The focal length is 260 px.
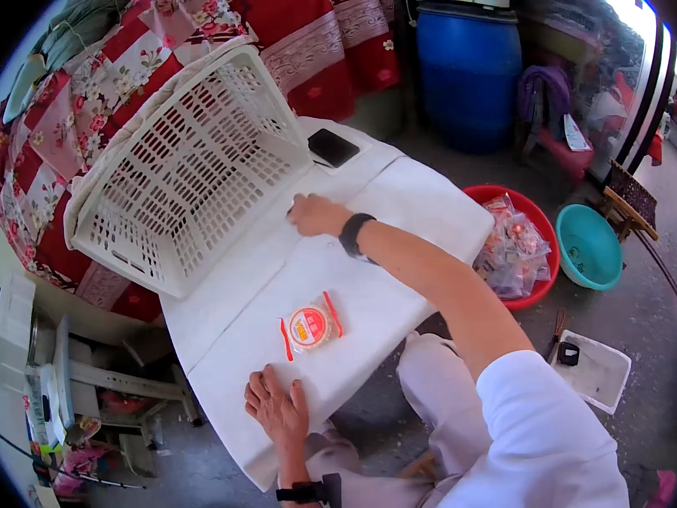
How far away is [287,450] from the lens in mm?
307

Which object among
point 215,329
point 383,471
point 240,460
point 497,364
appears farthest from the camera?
point 383,471

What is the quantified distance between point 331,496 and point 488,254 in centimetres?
78.7

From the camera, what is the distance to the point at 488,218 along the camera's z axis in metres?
0.417

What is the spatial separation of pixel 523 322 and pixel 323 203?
81.0cm

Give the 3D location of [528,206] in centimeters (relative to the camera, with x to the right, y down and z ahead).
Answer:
(67.9, -18.3, 74.6)

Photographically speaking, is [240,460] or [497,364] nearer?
[497,364]

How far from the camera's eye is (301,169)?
1.970ft

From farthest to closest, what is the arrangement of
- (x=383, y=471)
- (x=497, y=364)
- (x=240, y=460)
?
(x=383, y=471) → (x=240, y=460) → (x=497, y=364)

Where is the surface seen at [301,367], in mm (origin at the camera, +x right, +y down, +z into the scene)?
(-64, 189, 404)

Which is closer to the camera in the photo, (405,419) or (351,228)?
(351,228)

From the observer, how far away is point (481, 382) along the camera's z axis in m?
0.179

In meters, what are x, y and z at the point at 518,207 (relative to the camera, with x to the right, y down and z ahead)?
(0.652, -0.182, 0.779)

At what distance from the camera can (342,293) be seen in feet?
1.468

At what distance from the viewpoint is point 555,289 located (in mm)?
753

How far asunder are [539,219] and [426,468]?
3.042ft

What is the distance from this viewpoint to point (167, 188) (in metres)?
0.621

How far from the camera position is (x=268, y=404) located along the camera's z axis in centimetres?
36.5

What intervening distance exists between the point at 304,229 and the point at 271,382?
266 millimetres

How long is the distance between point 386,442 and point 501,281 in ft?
2.103

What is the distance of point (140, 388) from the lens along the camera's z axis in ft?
2.369

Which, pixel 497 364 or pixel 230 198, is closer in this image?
pixel 497 364

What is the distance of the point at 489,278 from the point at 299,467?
0.733 metres
